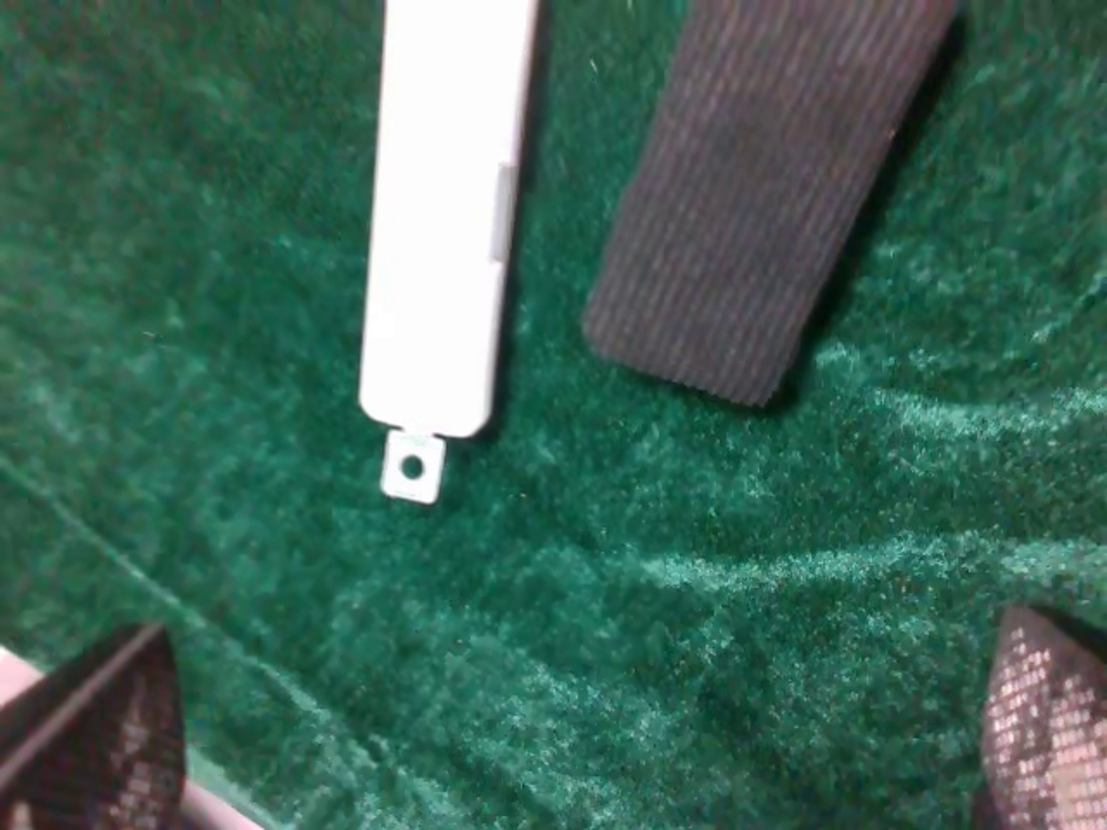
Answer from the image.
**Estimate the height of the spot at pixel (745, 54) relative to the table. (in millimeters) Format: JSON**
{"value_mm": 30}

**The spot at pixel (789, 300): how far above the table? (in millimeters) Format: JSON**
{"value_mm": 26}

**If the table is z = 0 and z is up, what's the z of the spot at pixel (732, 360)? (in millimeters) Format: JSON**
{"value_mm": 25}

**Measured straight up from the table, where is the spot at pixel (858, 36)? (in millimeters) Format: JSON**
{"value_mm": 29}

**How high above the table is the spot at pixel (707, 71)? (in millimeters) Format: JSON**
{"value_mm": 29}

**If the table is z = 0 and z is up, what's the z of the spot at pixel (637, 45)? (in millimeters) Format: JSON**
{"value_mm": 0}

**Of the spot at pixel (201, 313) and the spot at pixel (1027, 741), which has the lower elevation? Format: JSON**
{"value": "spot at pixel (201, 313)"}

